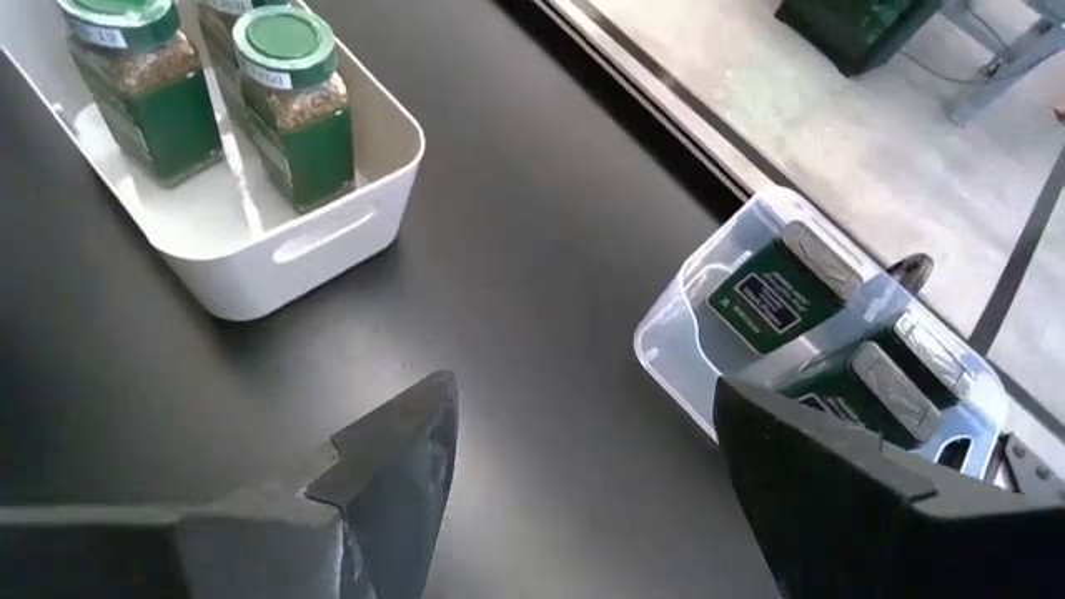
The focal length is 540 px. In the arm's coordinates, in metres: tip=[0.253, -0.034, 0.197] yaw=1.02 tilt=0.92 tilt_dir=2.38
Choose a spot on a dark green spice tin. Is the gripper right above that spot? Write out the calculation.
Dark green spice tin: at (792, 285)
Spot straight below the gripper: (454, 530)
Gap right in the image ≈ 0.188 m
Gap up in the image ≈ 0.138 m
Image right, in the arm's axes = (cos(yaw), sin(yaw)) = (cos(1.02), sin(1.02)) = (0.523, 0.852)
Image up, in the arm's axes = (-sin(yaw), cos(yaw)) = (-0.852, 0.523)
Move = gap right × image right + gap up × image up = 0.188 × (0.523, 0.852) + 0.138 × (-0.852, 0.523) = (-0.019, 0.232) m
Target = tip + move = (0.253, -0.034) + (-0.019, 0.232) = (0.234, 0.198) m
Length of the move = √((-0.019)² + 0.232²) = 0.233 m
Lined up (within 0.02 m)? 0.233 ≥ 0.02, so no
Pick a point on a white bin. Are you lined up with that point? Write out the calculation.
White bin: at (253, 252)
Spot straight below the gripper: (454, 530)
Gap right in the image ≈ -0.109 m
Gap up in the image ≈ 0.102 m
Image right, in the arm's axes = (cos(yaw), sin(yaw)) = (cos(1.02), sin(1.02)) = (0.523, 0.852)
Image up, in the arm's axes = (-sin(yaw), cos(yaw)) = (-0.852, 0.523)
Move = gap right × image right + gap up × image up = -0.109 × (0.523, 0.852) + 0.102 × (-0.852, 0.523) = (-0.144, -0.040) m
Target = tip + move = (0.253, -0.034) + (-0.144, -0.040) = (0.109, -0.074) m
Length of the move = √((-0.144)² + (-0.040)²) = 0.149 m
Lined up (within 0.02 m)? 0.149 ≥ 0.02, so no
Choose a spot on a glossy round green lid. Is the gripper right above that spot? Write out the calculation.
Glossy round green lid: at (283, 34)
Spot straight below the gripper: (454, 530)
Gap right in the image ≈ -0.114 m
Gap up in the image ≈ 0.200 m
Image right, in the arm's axes = (cos(yaw), sin(yaw)) = (cos(1.02), sin(1.02)) = (0.523, 0.852)
Image up, in the arm's axes = (-sin(yaw), cos(yaw)) = (-0.852, 0.523)
Move = gap right × image right + gap up × image up = -0.114 × (0.523, 0.852) + 0.200 × (-0.852, 0.523) = (-0.230, 0.007) m
Target = tip + move = (0.253, -0.034) + (-0.230, 0.007) = (0.023, -0.027) m
Length of the move = √((-0.230)² + 0.007²) = 0.230 m
Lined up (within 0.02 m)? 0.230 ≥ 0.02, so no
